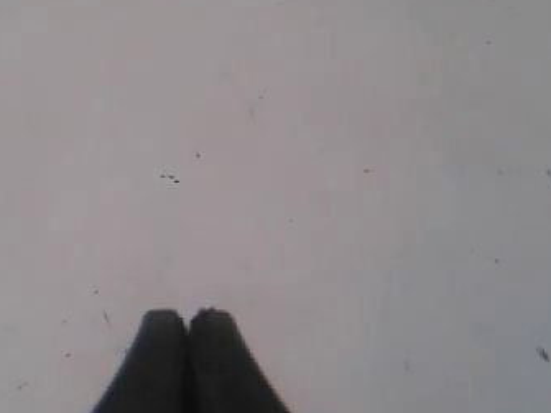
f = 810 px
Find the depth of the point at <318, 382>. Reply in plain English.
The point at <318, 382> sits 9.9 inches from the camera.
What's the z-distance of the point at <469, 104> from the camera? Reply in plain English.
The estimated depth of the point at <469, 104> from the camera is 13.2 inches.
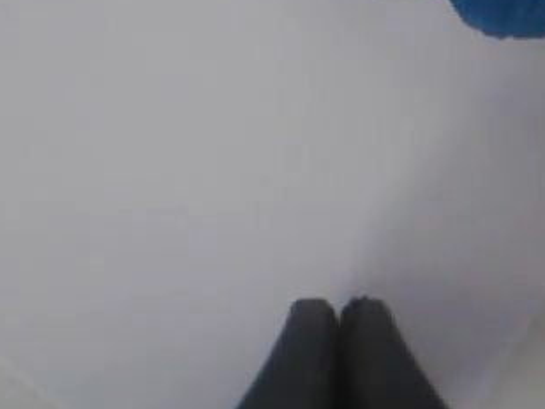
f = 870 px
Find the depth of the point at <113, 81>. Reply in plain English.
The point at <113, 81> sits 5.7 inches from the camera.
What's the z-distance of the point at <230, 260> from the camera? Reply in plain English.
The estimated depth of the point at <230, 260> from the camera is 5.4 inches.
